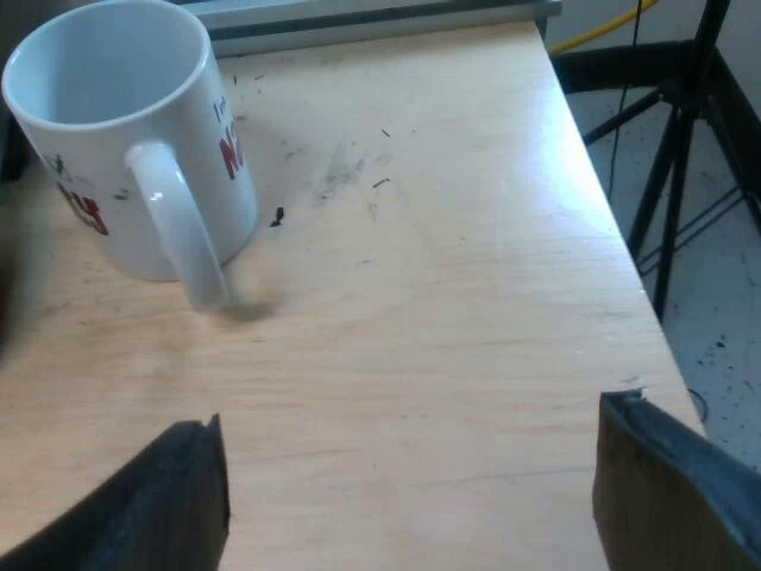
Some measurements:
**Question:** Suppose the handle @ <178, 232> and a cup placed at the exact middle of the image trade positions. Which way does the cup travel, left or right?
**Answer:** left

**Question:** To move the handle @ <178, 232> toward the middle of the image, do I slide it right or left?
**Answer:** right

